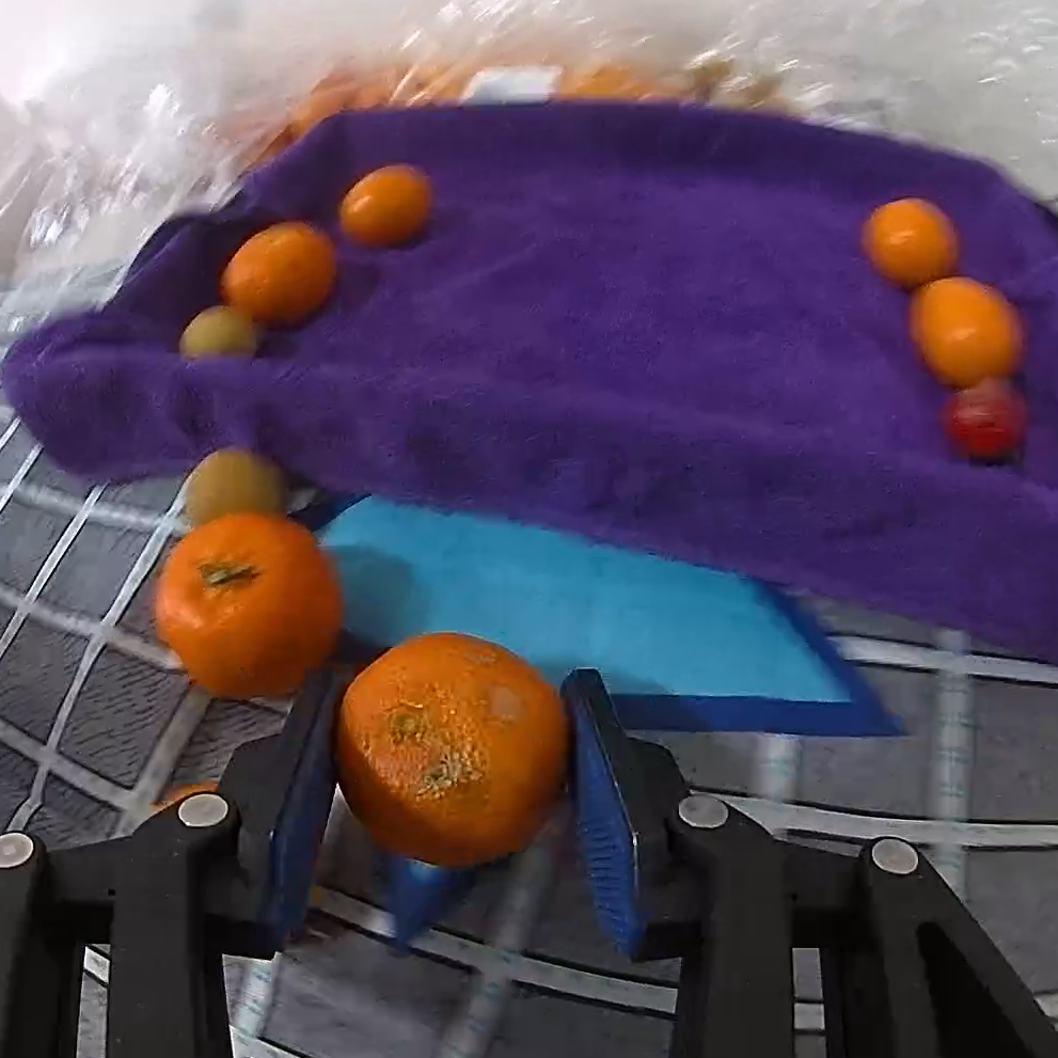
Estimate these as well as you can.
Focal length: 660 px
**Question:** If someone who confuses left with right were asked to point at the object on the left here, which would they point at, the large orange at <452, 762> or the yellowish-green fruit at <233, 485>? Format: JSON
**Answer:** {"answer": "the large orange"}

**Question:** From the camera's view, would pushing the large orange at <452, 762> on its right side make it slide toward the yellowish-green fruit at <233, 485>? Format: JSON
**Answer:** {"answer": "yes"}

